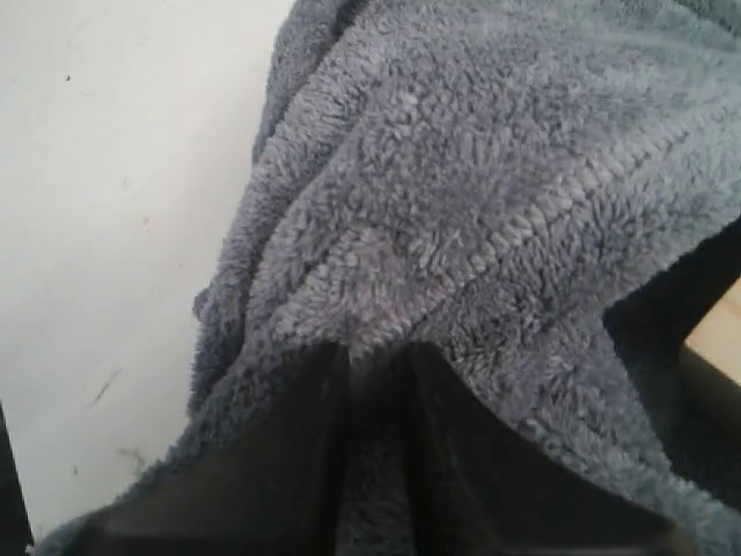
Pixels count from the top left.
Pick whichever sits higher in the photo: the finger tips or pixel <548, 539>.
In the photo, the finger tips appear higher than pixel <548, 539>.
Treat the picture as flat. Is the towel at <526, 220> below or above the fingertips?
In the picture, the towel at <526, 220> is above the fingertips.
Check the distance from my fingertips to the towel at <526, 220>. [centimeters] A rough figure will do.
5 centimeters from the fingertips.
